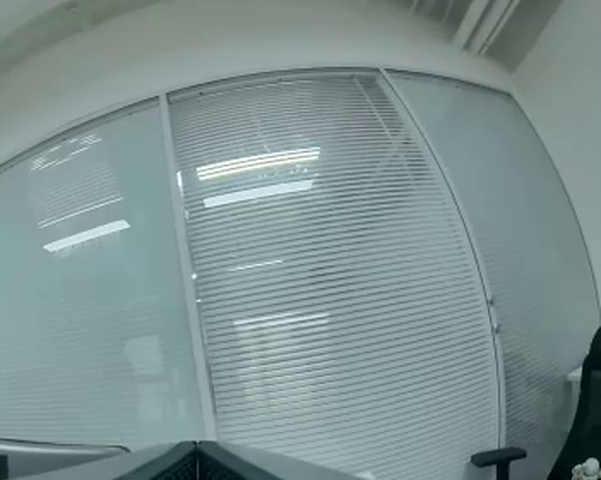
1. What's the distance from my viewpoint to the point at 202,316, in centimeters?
The camera is 72 centimeters from the point at 202,316.
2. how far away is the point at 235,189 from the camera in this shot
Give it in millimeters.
I'd estimate 904 millimeters.
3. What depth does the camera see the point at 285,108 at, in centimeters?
109 centimeters or so.
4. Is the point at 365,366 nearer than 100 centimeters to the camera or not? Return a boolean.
true
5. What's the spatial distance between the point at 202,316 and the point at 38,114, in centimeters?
Just about 142 centimeters.
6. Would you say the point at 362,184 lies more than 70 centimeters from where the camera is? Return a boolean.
true
